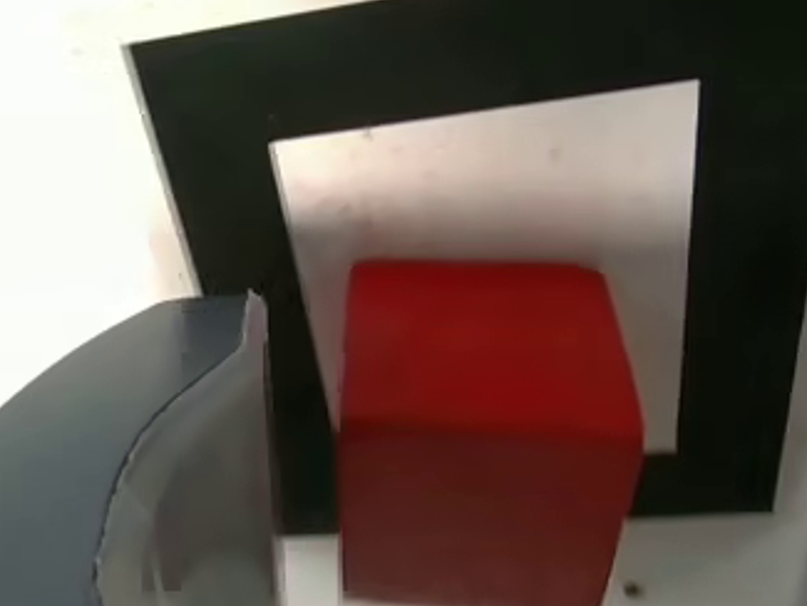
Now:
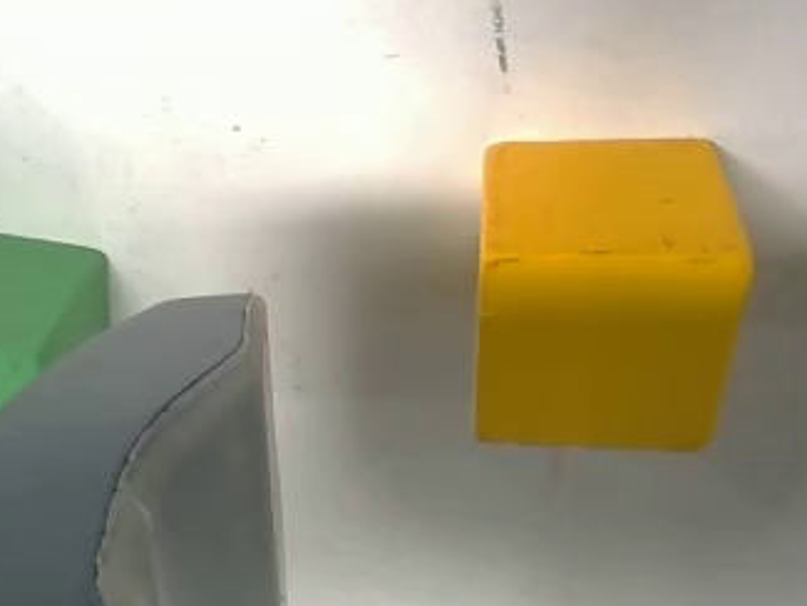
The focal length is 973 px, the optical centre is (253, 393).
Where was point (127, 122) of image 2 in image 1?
out of view
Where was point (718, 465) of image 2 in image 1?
out of view
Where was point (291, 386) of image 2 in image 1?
out of view
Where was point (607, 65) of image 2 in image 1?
out of view
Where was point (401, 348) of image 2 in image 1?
out of view
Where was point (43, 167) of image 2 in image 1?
out of view
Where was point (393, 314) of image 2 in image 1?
out of view
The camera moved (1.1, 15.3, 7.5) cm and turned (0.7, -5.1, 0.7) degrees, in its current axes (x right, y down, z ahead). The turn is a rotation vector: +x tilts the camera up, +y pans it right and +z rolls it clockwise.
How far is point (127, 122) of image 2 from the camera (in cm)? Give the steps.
Same point in image 1: out of view, so can't triangulate
Depth by eye ≈ 19.4 cm
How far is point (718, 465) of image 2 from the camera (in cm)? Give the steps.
Same point in image 1: out of view, so can't triangulate
Depth by eye ≈ 21.9 cm
